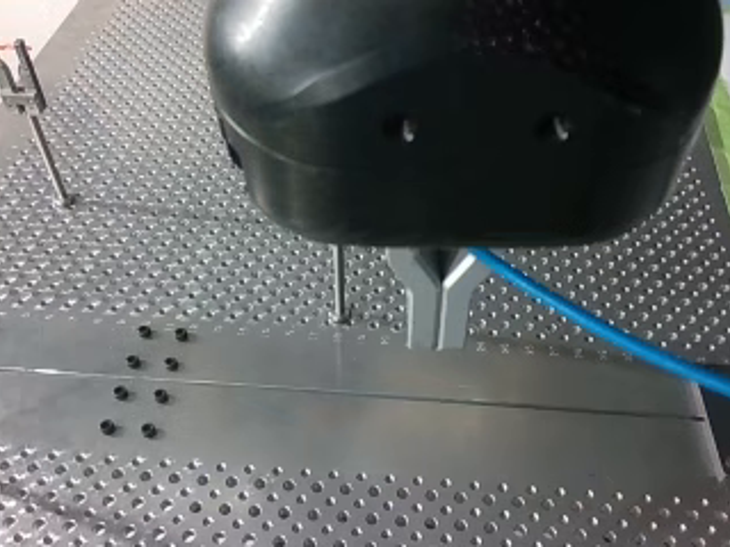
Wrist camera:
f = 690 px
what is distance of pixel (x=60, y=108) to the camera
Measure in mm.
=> 800 millimeters
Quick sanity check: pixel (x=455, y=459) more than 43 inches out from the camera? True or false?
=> False
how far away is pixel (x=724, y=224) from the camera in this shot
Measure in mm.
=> 677 millimeters
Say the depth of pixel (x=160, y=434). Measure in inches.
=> 20.2 inches
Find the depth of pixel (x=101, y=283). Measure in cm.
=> 61.5 centimeters
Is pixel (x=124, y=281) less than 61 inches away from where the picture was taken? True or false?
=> True
